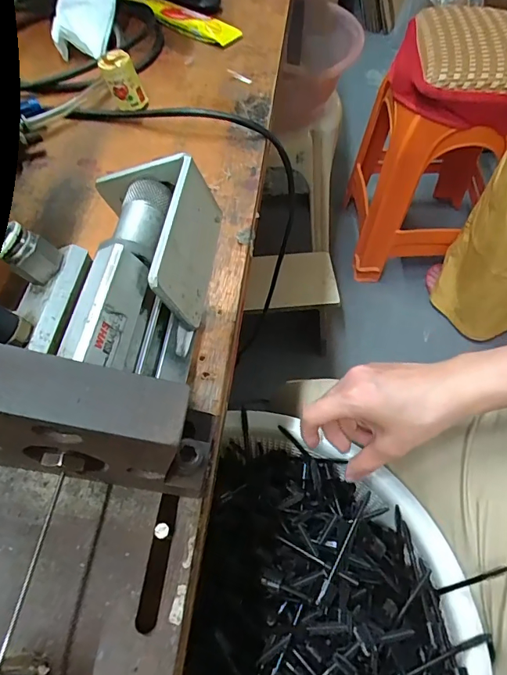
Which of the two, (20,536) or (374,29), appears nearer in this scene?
(20,536)

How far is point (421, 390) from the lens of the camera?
322mm

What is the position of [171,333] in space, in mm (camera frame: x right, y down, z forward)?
(-33, -2, 177)

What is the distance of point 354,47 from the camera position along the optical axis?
86.9 cm

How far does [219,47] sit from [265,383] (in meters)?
0.714

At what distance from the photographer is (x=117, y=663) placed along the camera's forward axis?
0.154m

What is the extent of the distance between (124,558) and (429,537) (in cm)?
28.1

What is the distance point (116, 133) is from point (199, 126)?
2.65 inches

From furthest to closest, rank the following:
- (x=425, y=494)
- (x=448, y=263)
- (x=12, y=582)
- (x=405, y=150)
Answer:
(x=448, y=263), (x=405, y=150), (x=425, y=494), (x=12, y=582)

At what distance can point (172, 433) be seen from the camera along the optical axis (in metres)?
0.128

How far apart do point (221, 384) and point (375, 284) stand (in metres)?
1.019

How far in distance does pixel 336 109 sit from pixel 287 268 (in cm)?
34.9

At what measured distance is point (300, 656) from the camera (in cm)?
27.8

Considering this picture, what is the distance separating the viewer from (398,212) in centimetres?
106.5

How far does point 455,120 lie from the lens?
2.795ft

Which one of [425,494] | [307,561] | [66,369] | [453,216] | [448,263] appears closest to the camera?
[66,369]

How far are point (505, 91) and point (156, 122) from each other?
0.732m

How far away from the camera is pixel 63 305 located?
0.153 meters

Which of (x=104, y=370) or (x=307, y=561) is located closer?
(x=104, y=370)

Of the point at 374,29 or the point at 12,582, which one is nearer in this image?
the point at 12,582

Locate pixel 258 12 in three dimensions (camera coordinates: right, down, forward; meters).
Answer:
(0.006, -0.352, 0.478)

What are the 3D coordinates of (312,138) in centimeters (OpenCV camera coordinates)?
(11.7, -39.5, 87.6)

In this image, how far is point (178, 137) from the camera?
13.89 inches
